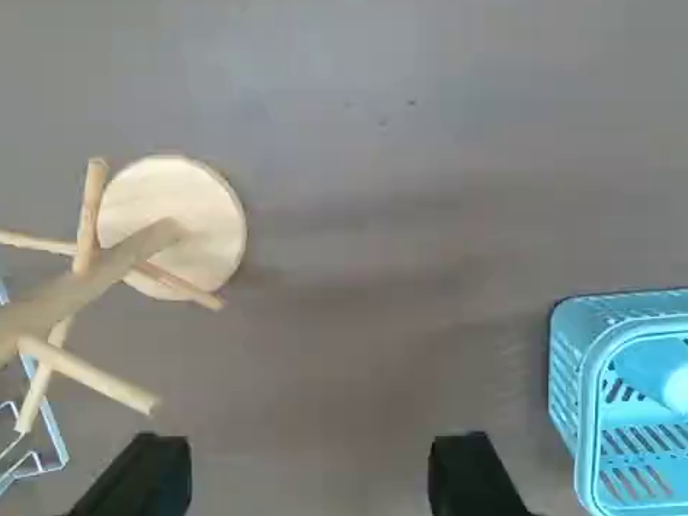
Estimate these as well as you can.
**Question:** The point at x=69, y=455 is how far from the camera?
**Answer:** 25.2 in or so.

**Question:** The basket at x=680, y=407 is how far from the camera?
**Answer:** 21.4 in or so.

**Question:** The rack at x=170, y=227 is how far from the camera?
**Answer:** 21.9 in or so.

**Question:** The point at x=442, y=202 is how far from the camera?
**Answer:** 22.9 in or so.

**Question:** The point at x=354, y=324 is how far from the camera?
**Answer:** 24.0 in or so.

